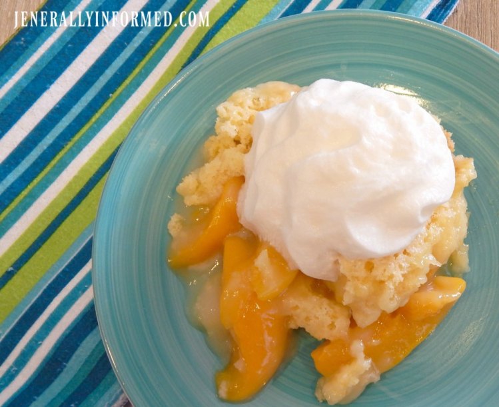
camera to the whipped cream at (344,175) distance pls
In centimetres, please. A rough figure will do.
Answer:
approximately 27 centimetres
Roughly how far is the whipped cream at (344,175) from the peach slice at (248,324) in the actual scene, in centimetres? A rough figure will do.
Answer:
approximately 7 centimetres
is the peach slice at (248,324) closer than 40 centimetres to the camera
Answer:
yes
